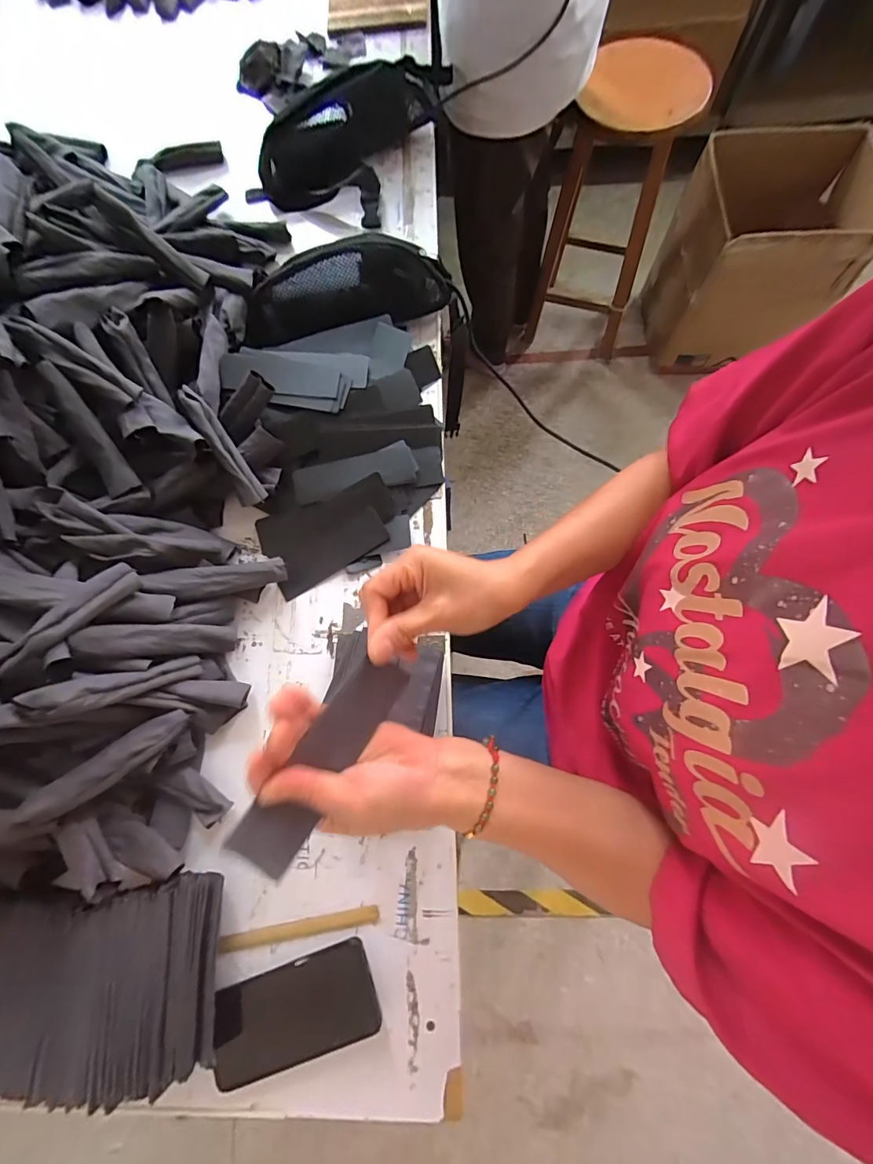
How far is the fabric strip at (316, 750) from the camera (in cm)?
30.6
